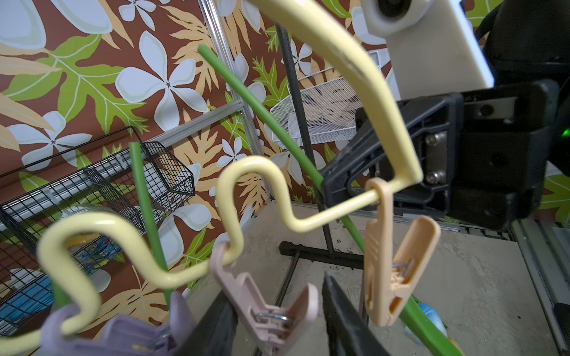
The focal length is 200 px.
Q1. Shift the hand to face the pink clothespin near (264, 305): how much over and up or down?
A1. left by 0.8 cm, down by 0.1 cm

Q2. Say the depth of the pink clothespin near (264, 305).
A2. 8.9 cm

